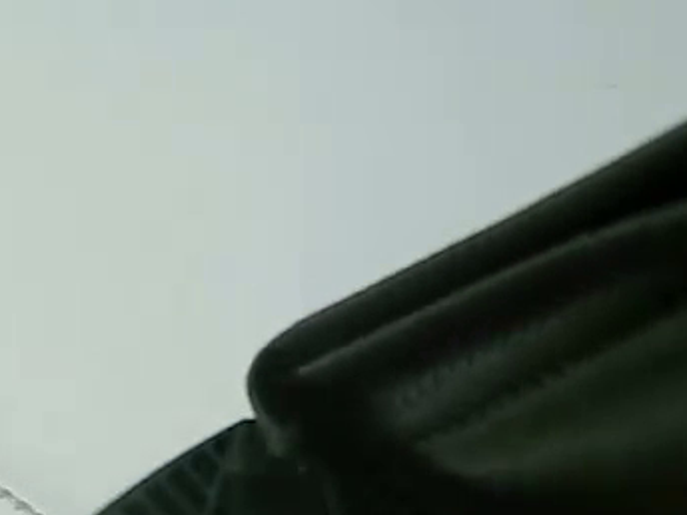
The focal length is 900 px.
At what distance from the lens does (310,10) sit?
44.1 cm

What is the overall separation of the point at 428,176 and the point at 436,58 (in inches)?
2.16

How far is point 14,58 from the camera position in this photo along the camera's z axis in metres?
0.497

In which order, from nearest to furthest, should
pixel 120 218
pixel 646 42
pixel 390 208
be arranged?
pixel 646 42
pixel 390 208
pixel 120 218

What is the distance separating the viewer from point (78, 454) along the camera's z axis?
20.48 inches

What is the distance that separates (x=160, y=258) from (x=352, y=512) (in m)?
0.389

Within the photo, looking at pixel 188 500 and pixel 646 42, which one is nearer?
pixel 188 500

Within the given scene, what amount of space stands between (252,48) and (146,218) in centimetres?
10.7

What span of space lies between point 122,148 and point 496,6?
0.207 meters

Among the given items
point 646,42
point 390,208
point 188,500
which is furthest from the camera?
point 390,208

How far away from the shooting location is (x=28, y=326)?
20.45 inches

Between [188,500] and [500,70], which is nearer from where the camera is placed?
[188,500]

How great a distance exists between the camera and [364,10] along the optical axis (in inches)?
17.08

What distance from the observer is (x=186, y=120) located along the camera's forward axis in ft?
1.537

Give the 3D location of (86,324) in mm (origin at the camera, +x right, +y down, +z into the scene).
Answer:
(-145, 38, 506)

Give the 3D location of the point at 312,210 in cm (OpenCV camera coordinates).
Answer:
(-1.6, -2.3, 45.2)

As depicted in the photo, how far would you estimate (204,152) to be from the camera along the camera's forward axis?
1.533ft

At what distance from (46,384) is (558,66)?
0.332 meters

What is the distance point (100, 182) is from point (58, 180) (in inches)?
1.08

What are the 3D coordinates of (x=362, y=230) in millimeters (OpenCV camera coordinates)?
(9, -13, 445)

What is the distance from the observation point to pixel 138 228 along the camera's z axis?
0.486m

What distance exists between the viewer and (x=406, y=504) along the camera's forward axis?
0.110 m
